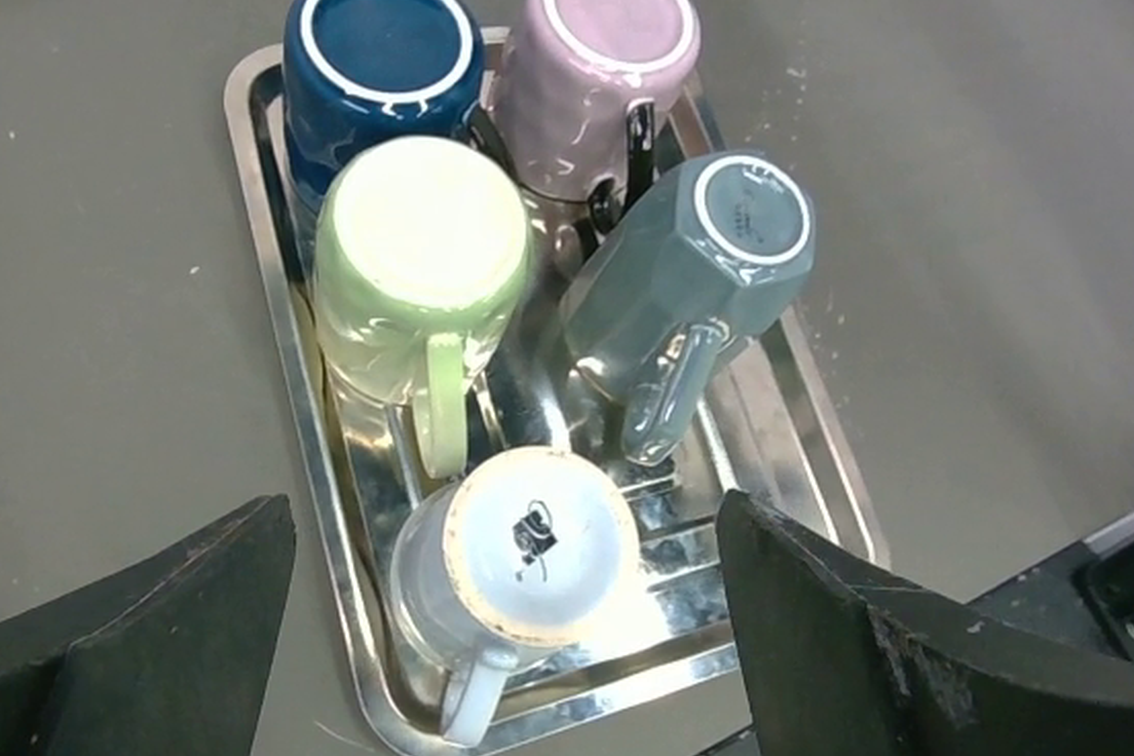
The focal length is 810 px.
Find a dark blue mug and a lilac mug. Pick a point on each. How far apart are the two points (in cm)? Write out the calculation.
Dark blue mug: at (385, 56), depth ~ 32.2 cm
Lilac mug: at (602, 46), depth ~ 34.6 cm
Difference across the image ~ 9.2 cm
Depth difference = 34.6 - 32.2 = 2.4 cm
Straight-line distance = sqrt(difference across the image**2 + depth difference**2) = sqrt(9.2**2 + 2.4**2) = 9.5 cm
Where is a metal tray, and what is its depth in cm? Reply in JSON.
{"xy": [767, 436], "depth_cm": 40.2}
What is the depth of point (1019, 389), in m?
0.447
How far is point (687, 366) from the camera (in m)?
0.320
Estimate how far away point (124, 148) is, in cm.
37.7
